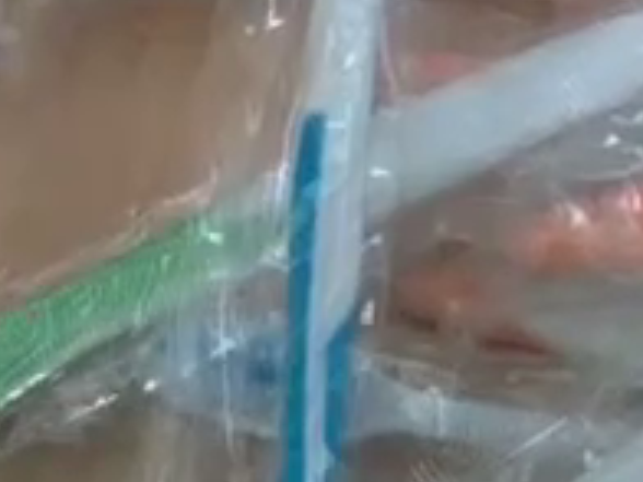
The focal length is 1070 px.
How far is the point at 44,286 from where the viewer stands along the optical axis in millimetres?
136

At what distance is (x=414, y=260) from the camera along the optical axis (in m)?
0.126

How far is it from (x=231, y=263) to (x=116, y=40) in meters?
0.045

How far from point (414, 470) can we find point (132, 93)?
67 mm

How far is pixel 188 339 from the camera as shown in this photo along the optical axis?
12.4 centimetres

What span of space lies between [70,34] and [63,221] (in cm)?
2.9

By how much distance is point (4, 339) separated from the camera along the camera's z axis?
0.403ft

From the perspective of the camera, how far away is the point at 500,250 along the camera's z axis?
0.126 metres

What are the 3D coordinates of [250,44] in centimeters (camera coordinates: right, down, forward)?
(-1.0, -2.7, 15.1)

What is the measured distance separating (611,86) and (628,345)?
0.103ft

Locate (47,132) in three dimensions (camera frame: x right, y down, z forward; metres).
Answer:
(-0.038, -0.015, 0.146)

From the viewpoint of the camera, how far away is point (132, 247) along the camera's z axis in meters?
0.129

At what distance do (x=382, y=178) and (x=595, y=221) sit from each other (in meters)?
0.025

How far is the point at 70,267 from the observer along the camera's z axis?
138 mm

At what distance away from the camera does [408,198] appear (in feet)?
0.408

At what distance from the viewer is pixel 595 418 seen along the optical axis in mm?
119

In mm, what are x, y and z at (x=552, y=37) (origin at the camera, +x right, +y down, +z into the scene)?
(28, -25, 141)
